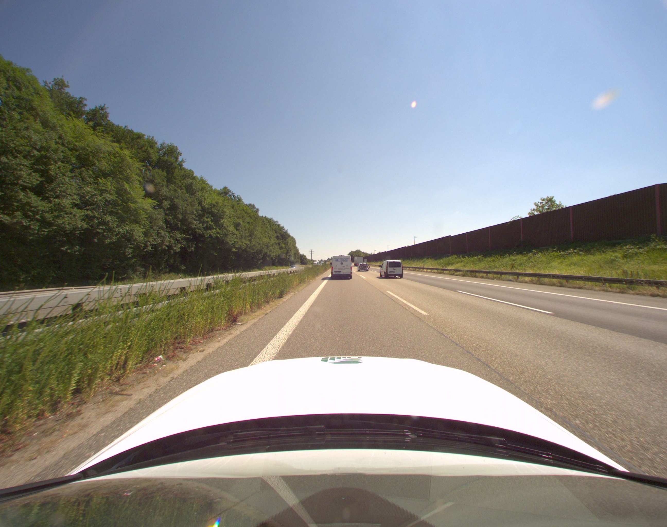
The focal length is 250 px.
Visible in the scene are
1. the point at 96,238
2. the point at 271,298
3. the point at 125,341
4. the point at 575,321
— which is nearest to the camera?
the point at 125,341

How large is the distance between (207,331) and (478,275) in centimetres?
2483

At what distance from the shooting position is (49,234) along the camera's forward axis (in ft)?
62.6

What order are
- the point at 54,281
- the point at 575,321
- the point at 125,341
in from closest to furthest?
1. the point at 125,341
2. the point at 575,321
3. the point at 54,281

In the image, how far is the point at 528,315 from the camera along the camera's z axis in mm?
6997

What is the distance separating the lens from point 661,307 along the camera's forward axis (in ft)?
26.8

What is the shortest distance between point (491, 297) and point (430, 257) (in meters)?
42.5

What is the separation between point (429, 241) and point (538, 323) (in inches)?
2125

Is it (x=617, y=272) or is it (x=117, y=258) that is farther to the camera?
(x=117, y=258)

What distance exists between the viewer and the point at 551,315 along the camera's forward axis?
7033 mm

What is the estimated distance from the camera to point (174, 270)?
39.9 m

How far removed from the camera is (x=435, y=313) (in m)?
7.50

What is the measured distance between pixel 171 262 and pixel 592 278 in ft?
154

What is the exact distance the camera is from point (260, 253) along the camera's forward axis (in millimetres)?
71120

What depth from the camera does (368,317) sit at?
6.93m

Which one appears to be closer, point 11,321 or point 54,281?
point 11,321

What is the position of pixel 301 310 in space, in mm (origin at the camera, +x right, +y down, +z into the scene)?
(-1207, 1565, 8176)

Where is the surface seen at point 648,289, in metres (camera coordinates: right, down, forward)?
(13.59, 1.19, 10.94)

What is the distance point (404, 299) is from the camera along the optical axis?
33.7ft

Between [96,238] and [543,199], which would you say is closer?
[96,238]

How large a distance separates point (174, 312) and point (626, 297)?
1601 centimetres

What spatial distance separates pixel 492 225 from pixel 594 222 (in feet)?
44.8

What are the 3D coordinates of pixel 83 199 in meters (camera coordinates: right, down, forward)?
(-23.01, -5.63, 22.57)
